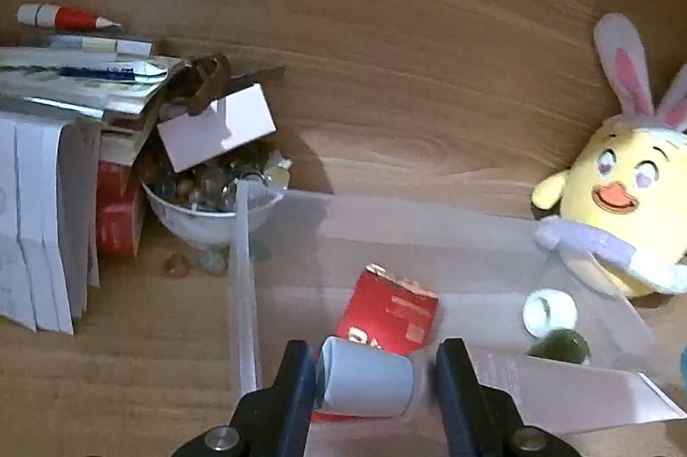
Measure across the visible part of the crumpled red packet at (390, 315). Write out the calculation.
Physical size ≈ 5.5 cm
Endpoints: (351, 298), (430, 333)
Size in the image = √((430 − 351)² + (333 − 298)²) = 86 px
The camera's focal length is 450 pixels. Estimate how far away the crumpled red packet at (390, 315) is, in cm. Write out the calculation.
Depth = focal length × physical size / size in the image = 450 × 5.5 / 86 = 28.8 cm
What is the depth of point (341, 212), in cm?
28.4
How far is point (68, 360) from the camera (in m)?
0.21
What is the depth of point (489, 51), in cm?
36.7
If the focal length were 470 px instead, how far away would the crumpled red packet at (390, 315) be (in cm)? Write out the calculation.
Depth = focal length × physical size / size in the image = 470 × 5.5 / 86 = 30.1 cm
